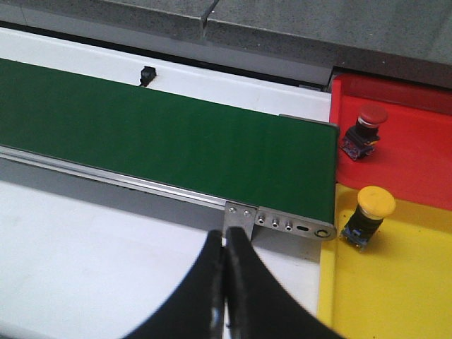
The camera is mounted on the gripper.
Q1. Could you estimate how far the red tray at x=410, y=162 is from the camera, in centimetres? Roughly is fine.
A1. Looks like 50 centimetres.

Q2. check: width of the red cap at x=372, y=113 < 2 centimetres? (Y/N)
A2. N

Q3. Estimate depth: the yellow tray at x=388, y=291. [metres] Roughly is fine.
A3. Its depth is about 0.37 metres.

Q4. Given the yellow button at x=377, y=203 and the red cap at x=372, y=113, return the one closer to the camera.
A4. Pretty sure it's the yellow button.

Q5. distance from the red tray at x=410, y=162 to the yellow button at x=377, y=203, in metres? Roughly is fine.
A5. The distance is about 0.19 metres.

